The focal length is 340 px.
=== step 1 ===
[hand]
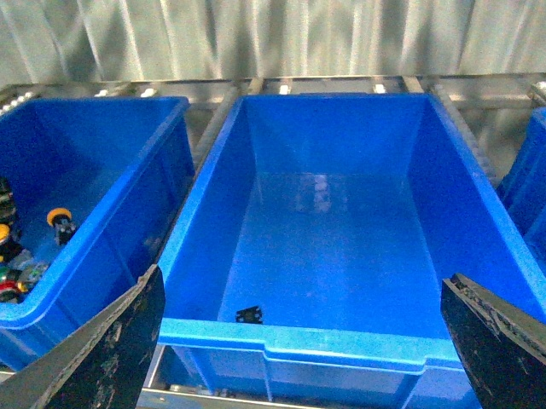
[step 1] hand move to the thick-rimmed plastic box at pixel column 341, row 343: Right: 1.7 inches, down: 5.9 inches and forward: 3.8 inches
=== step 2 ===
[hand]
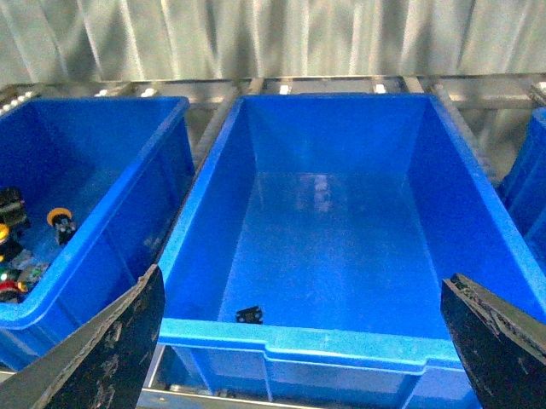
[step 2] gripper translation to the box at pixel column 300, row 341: Right: 0.5 inches, down: 6.0 inches and forward: 4.0 inches
